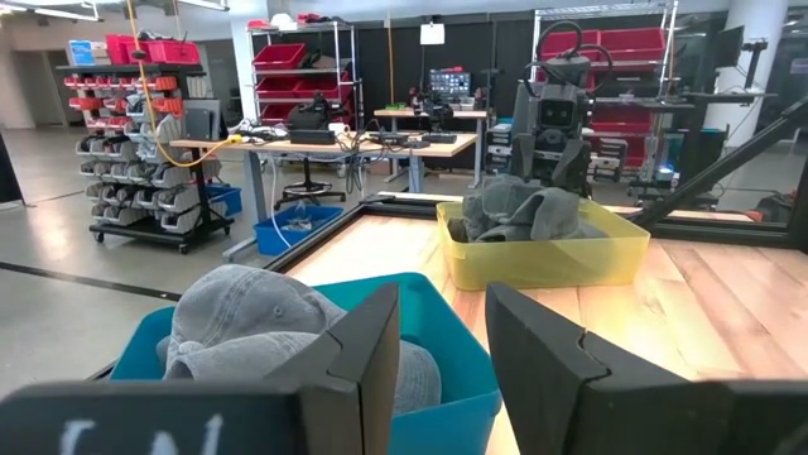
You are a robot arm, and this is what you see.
1. Along the tool's pointing axis, how far past the tip is the blue bin at (434, 315) in centimetres? Just the number.
24.0
